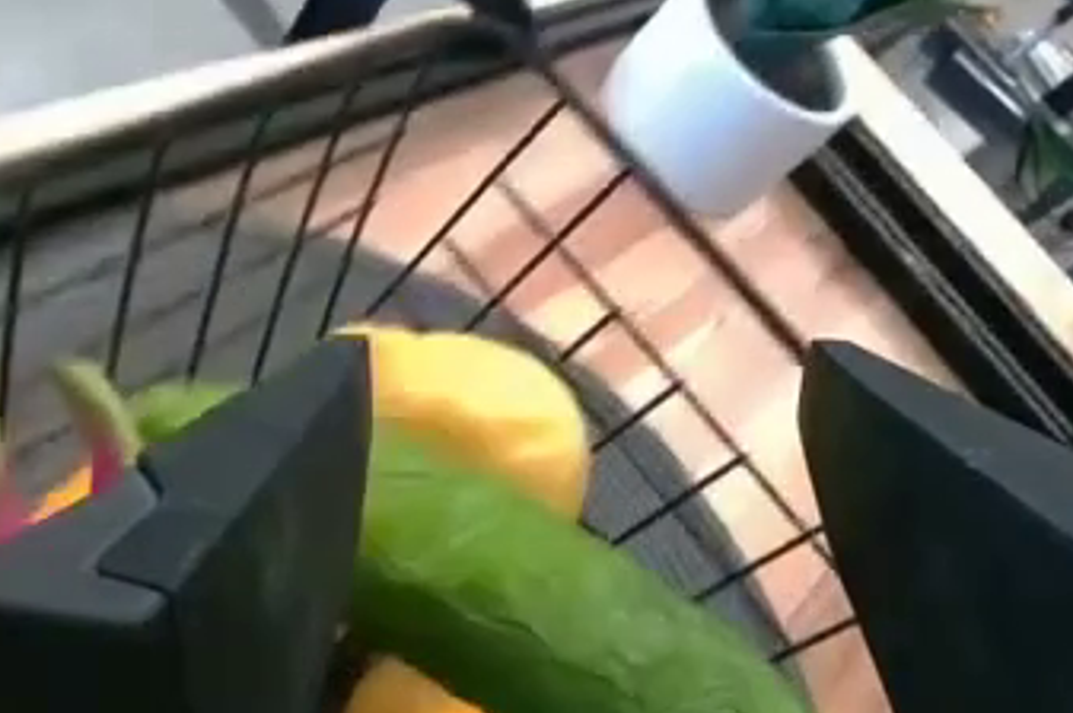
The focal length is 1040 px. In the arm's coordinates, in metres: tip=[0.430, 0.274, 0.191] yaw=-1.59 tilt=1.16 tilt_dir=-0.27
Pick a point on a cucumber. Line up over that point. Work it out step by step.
Cucumber: at (609, 673)
Where the gripper would land: below the picture
Gap right in the picture ≈ 0.068 m
Gap up in the picture ≈ 0.011 m
Picture right, in the arm's axes = (cos(yaw), sin(yaw)) = (cos(-1.59), sin(-1.59)) = (-0.019, -1.000)
Picture up, in the arm's axes = (-sin(yaw), cos(yaw)) = (1.000, -0.019)
Move = gap right × picture right + gap up × picture up = 0.068 × (-0.019, -1.000) + 0.011 × (1.000, -0.019) = (0.010, -0.068) m
Target = tip + move = (0.430, 0.274) + (0.010, -0.068) = (0.440, 0.206) m
Distance to move = √(0.010² + (-0.068)²) = 0.069 m
Lined up to begin with (within 0.02 m)? 0.069 ≥ 0.02, so no
